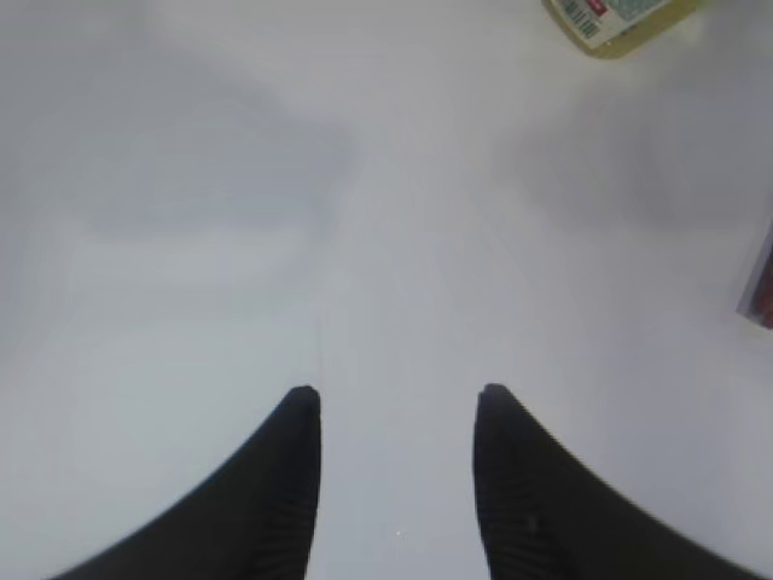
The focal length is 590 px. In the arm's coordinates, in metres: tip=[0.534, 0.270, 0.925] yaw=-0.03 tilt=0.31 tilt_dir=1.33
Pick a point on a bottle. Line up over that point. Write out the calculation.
Bottle: at (608, 29)
Spot straight below the gripper: (371, 319)
Gap right in the picture ≈ 0.089 m
Gap up in the picture ≈ 0.119 m
Picture right, in the arm's axes = (cos(yaw), sin(yaw)) = (cos(-0.03), sin(-0.03)) = (1.000, -0.030)
Picture up, in the arm's axes = (-sin(yaw), cos(yaw)) = (0.030, 1.000)
Move = gap right × picture right + gap up × picture up = 0.089 × (1.000, -0.030) + 0.119 × (0.030, 1.000) = (0.093, 0.116) m
Target = tip + move = (0.534, 0.270) + (0.093, 0.116) = (0.627, 0.386) m
Distance to move = √(0.093² + 0.116²) = 0.149 m
Lined up before moving (within 0.02 m)? 0.149 ≥ 0.02, so no
